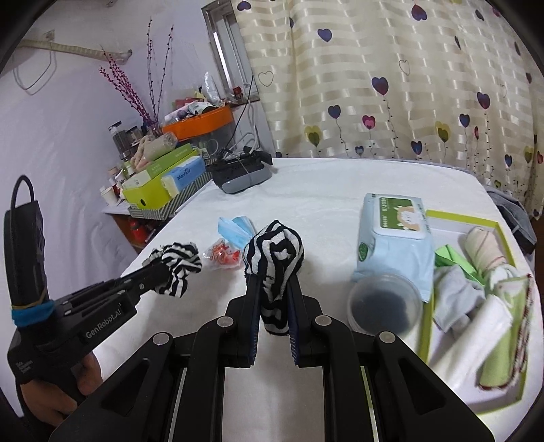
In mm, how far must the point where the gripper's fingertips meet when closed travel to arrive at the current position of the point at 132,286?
109

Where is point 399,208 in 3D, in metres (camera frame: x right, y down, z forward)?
(0.161, -0.024, 0.225)

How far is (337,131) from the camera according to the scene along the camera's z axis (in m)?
0.608

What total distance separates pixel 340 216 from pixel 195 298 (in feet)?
0.877

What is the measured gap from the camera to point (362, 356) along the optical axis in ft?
0.207

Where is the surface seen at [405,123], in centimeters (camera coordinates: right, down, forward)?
(42.5, -33.0, 50.0)

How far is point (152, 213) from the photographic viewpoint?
523 millimetres

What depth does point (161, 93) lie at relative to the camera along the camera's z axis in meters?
0.741

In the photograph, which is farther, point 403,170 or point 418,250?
point 403,170

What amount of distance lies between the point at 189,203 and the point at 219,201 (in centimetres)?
10.2

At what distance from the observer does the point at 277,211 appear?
0.400m

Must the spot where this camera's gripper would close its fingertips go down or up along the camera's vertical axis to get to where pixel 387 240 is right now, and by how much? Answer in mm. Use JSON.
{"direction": "up", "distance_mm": 23}

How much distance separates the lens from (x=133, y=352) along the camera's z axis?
212 millimetres

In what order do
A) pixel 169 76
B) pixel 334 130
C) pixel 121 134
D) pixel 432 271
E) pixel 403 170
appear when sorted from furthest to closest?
pixel 121 134 → pixel 169 76 → pixel 334 130 → pixel 403 170 → pixel 432 271

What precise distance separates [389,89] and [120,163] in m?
1.271

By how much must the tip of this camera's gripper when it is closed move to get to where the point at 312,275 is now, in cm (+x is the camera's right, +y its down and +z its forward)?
(5.4, 2.5, 13.7)

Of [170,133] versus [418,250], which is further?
[170,133]

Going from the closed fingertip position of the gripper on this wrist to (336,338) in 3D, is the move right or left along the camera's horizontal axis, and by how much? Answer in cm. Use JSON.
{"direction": "right", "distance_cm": 2.3}

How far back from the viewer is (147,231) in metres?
1.010

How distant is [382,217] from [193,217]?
39.4 cm

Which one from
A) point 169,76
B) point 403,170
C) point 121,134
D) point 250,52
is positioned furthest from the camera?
point 121,134

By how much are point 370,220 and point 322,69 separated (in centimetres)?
54.5

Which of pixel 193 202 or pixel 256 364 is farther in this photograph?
pixel 193 202

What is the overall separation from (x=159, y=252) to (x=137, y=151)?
96.7cm

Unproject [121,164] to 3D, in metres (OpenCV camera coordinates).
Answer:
(-0.810, -0.345, 0.888)

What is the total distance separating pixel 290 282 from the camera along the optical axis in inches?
4.31

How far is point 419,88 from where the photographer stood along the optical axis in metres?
0.409
